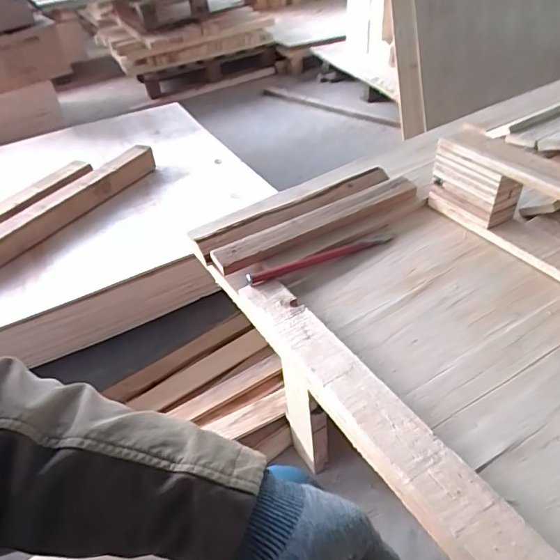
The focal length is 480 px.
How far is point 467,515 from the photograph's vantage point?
41.1 centimetres

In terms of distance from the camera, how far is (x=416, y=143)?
1032mm

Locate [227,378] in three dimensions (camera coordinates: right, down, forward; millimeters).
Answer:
(-134, 251, 1215)

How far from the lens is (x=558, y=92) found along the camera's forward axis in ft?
3.781

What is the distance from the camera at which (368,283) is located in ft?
2.211

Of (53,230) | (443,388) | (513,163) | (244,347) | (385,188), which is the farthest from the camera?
(53,230)

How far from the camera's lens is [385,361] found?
0.568 meters

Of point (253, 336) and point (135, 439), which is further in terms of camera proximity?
point (253, 336)

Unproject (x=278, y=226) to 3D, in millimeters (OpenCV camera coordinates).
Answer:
(-3, -82, 731)

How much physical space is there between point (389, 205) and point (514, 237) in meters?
0.197

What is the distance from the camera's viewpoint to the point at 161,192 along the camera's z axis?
1.581 metres

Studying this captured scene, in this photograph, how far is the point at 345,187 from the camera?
823mm

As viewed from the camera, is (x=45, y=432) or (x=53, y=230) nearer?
(x=45, y=432)

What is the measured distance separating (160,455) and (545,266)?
1.906ft

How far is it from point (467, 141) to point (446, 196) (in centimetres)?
8.9

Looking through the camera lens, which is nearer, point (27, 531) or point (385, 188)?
point (27, 531)

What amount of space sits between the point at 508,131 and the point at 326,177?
39.9 centimetres

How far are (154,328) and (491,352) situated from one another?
1031 millimetres

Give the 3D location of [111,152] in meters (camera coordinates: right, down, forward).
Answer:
(-0.617, -0.469, 1.752)

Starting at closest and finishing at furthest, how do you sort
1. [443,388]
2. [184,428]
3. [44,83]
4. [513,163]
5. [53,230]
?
[184,428] < [443,388] < [513,163] < [53,230] < [44,83]

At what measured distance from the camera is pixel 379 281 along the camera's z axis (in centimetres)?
67.3

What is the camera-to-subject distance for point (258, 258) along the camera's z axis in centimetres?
69.8

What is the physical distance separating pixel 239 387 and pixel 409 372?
0.702 m
